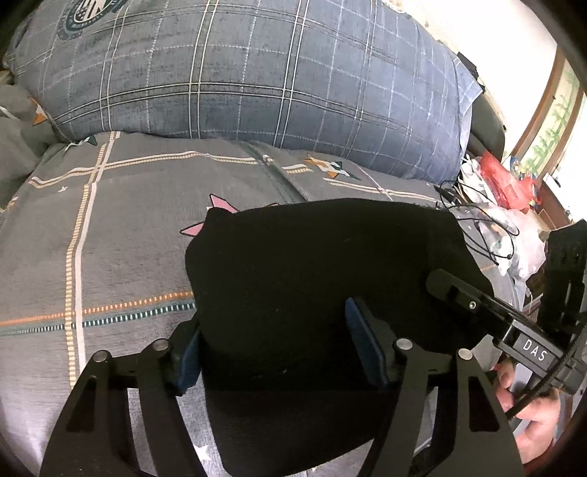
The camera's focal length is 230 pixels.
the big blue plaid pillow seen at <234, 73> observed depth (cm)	28.2
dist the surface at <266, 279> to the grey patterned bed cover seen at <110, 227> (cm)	16.2
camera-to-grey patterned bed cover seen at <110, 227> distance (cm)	16.2
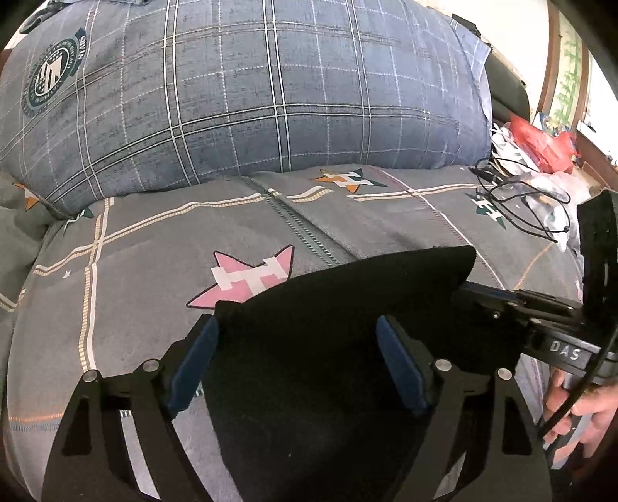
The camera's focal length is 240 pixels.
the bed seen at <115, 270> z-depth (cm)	18.6
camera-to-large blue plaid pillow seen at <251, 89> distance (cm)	28.3
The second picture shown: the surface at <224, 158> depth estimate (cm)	33.0
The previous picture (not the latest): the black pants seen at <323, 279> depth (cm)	11.5
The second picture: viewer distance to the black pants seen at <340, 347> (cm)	11.7
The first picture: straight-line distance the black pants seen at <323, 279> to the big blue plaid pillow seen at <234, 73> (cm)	34.3
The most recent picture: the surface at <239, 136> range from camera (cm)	31.6
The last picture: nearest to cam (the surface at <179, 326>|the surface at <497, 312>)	surface at <497, 312>
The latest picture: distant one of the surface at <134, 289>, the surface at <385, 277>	surface at <134, 289>
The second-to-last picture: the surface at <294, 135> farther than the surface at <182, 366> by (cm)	32.3
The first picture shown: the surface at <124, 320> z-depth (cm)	12.1
